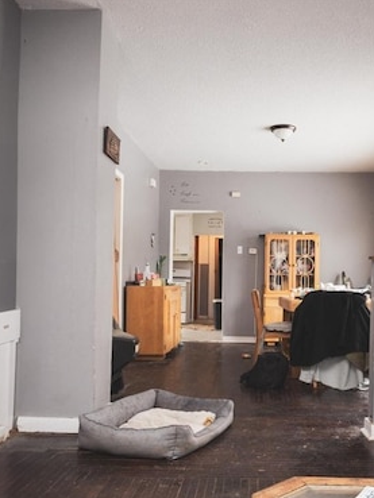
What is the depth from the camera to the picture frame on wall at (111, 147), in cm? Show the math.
Opposite edges: (106, 126), (117, 164)
True size across the line of sight ≈ 26.0 cm
Size in pixels = √((117 − 106)² + (164 − 126)²) = 40 px
Focal length ≈ 480 px
Distance from the camera = focal length × true size / size in pixels = 480 × 26.0 / 40 = 312.0 cm
